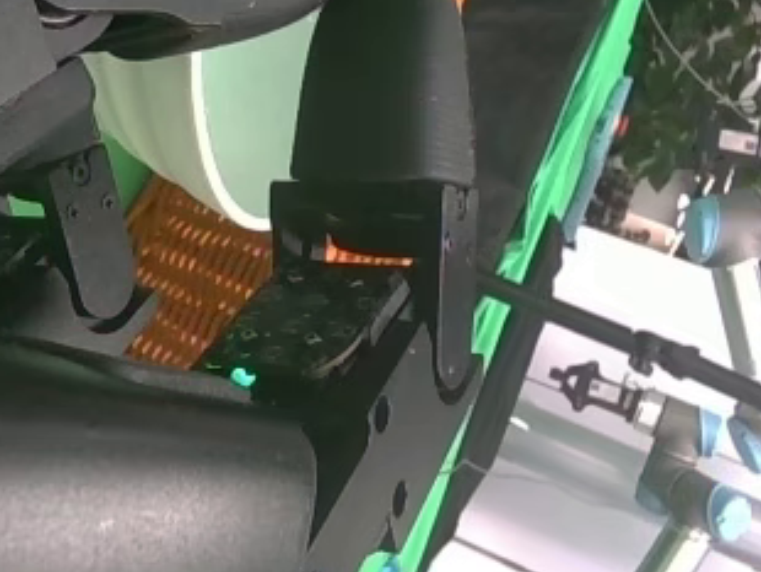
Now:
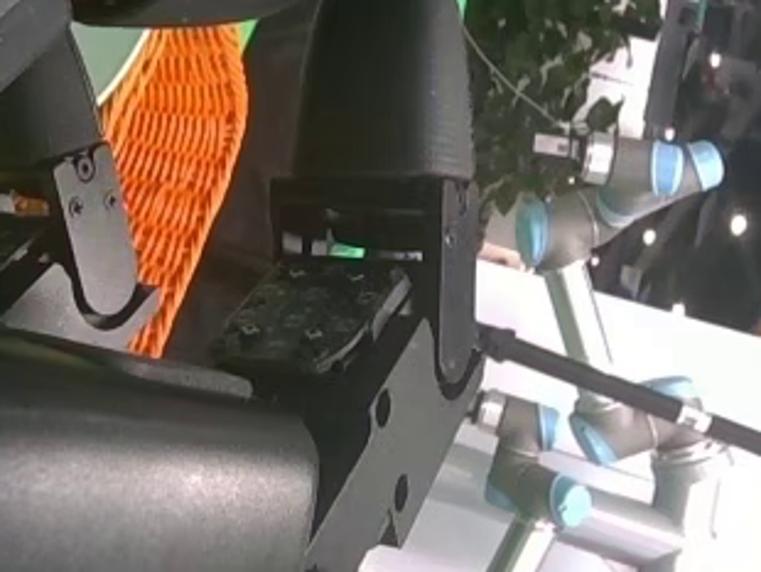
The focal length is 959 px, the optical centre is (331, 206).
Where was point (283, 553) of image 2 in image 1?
on the gripper
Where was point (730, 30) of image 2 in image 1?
out of view
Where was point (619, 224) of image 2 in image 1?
out of view
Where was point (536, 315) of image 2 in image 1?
[697, 310]
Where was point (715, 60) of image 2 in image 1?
out of view
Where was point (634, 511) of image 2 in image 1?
out of view
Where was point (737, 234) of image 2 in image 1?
out of view
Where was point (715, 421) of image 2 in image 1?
out of view
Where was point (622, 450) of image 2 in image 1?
out of view
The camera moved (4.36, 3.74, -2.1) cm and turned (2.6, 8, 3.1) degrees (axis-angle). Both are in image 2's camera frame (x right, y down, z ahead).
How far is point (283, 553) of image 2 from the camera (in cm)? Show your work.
Match in image 1: it moves with the camera, so can't triangulate
Depth by eye ≈ 9.7 cm
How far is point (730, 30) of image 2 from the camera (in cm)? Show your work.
Match in image 1: out of view, so can't triangulate
Depth by eye ≈ 557.7 cm
